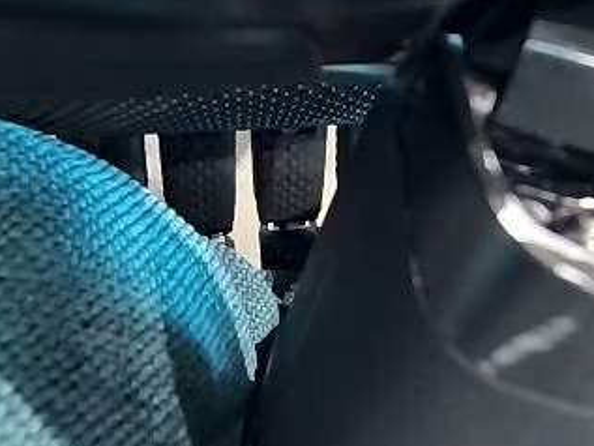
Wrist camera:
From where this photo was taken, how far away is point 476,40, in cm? Around 6.2 cm.
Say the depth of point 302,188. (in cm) Estimated at 13.5 cm.
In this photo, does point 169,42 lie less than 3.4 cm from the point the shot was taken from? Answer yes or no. No
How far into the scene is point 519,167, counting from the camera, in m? That's 0.062 m.
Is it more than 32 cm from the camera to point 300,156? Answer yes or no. No
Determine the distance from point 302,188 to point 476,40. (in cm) Just about 7.6 cm.
